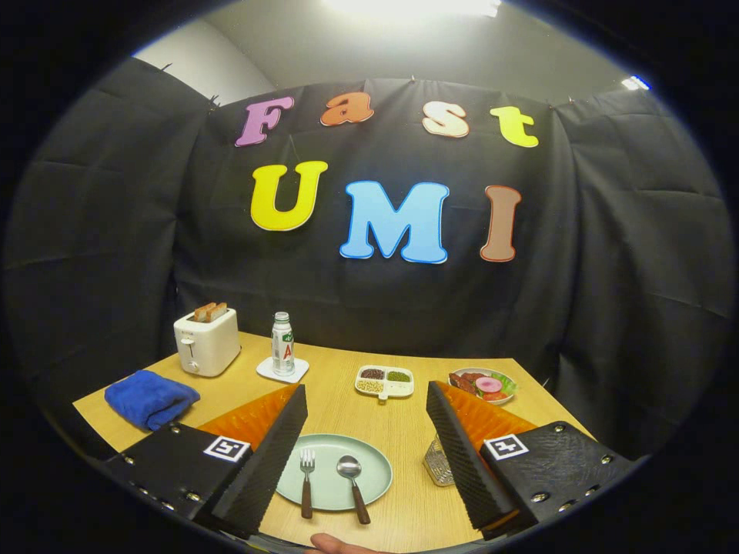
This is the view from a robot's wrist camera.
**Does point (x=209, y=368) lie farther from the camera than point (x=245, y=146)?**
no

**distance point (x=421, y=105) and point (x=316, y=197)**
about 61.5 cm

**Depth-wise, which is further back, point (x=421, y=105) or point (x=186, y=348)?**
point (x=421, y=105)

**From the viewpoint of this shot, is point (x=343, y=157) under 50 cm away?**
no

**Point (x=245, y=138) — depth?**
about 88.8 cm

